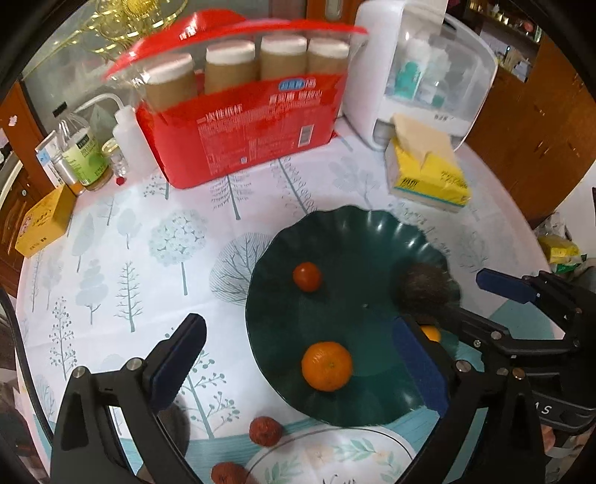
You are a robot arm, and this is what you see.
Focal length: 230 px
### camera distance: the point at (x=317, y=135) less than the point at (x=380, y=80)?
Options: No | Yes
No

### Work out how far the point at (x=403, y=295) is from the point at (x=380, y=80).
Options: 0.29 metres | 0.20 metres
0.29 metres

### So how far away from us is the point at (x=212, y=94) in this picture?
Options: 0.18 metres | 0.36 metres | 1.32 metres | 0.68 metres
0.18 metres

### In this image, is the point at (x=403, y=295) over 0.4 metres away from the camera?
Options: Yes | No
No

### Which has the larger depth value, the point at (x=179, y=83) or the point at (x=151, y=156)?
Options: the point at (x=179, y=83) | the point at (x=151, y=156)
the point at (x=151, y=156)

